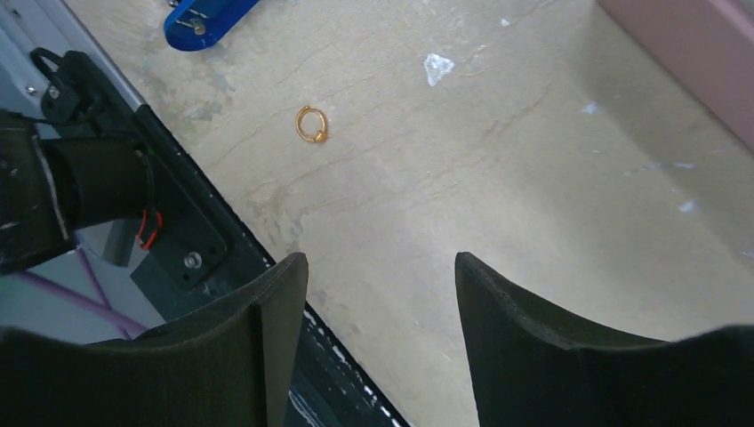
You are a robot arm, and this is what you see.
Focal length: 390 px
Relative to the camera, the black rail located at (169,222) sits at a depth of 30.3 centimeters.
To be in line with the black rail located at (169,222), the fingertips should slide 16.8 centimeters left.
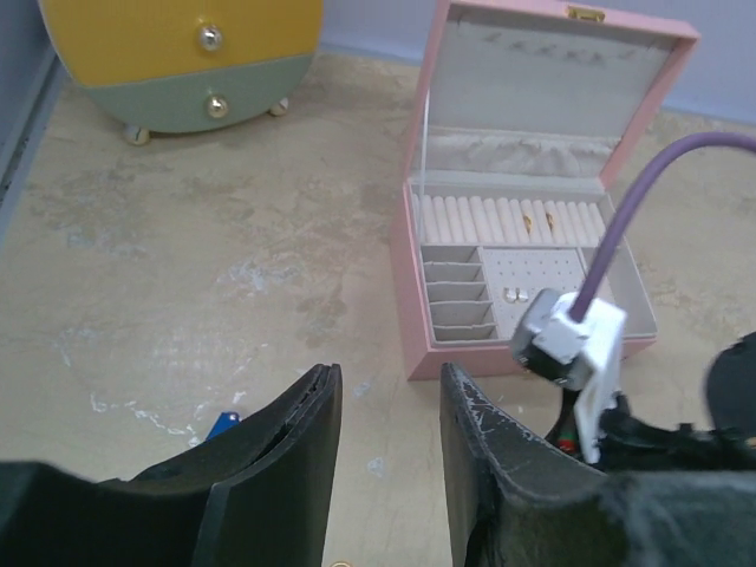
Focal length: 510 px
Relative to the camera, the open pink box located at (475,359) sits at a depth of 44.7 centimeters.
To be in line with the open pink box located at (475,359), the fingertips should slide 6.0 centimeters right.
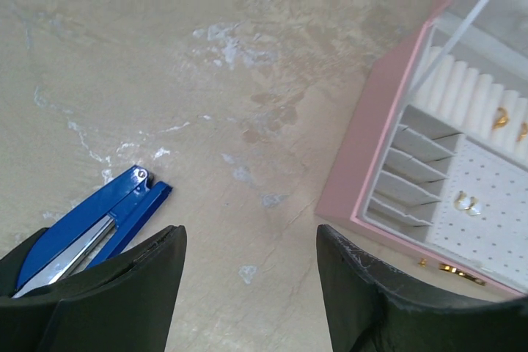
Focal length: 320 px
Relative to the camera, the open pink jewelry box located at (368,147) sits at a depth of 25.0 centimeters.
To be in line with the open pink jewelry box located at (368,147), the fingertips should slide 8.9 centimeters right.
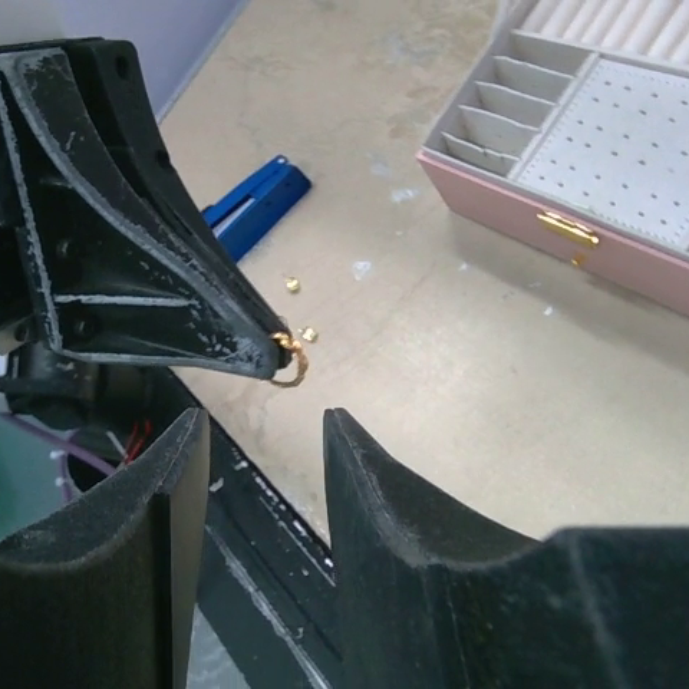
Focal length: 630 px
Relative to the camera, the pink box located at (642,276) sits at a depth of 36.7 centimeters.
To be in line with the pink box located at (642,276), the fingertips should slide 22.2 centimeters right.
